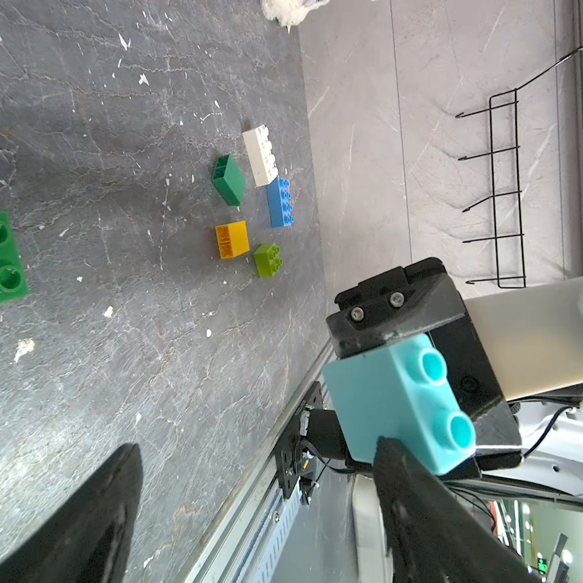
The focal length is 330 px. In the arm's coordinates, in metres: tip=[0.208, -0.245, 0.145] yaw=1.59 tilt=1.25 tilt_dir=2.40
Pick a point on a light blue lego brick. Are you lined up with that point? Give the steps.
Light blue lego brick: pixel (388, 385)
Spot straight below the gripper: (2, 434)
Offset right in the picture ≈ 0.008 m
Offset up in the picture ≈ 0.021 m
Picture right, in the arm's axes = (cos(yaw), sin(yaw)) = (cos(1.59), sin(1.59)) = (-0.019, 1.000)
Picture up, in the arm's axes = (-sin(yaw), cos(yaw)) = (-1.000, -0.019)
Move = offset right × picture right + offset up × picture up = 0.008 × (-0.019, 1.000) + 0.021 × (-1.000, -0.019) = (-0.021, 0.008) m
New position = tip + move = (0.208, -0.245) + (-0.021, 0.008) = (0.187, -0.237) m
Length of the move = √((-0.021)² + 0.008²) = 0.022 m
Lined up (within 0.02 m)? 0.022 ≥ 0.02, so no
